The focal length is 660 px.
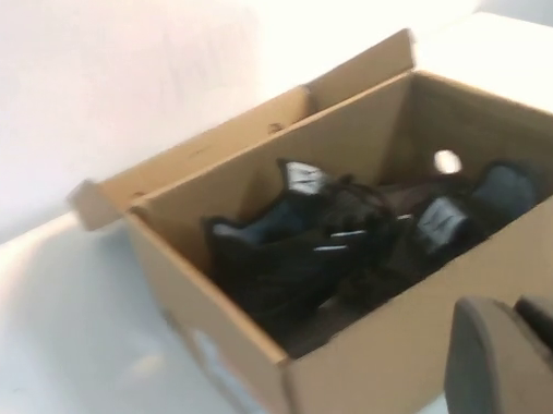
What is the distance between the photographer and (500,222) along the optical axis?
511 mm

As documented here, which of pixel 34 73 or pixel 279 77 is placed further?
pixel 279 77

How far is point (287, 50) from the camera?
855mm

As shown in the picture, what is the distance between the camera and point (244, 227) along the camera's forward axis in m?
0.541

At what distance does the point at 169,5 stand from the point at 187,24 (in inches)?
1.23

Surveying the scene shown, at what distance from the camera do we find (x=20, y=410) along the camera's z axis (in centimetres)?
53.3

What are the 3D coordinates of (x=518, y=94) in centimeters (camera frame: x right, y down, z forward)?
(29.5, -13.8, 82.9)

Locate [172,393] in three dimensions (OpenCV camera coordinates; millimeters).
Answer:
(-82, 149, 522)

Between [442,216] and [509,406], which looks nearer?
[509,406]

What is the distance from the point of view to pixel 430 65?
0.931 meters

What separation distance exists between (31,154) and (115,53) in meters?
0.142

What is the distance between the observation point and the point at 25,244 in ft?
2.380

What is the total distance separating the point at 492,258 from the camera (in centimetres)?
43.8

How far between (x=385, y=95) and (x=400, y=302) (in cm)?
28.2

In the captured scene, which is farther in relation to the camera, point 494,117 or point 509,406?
point 494,117

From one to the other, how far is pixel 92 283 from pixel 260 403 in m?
0.286

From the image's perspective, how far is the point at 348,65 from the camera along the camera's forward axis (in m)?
0.718
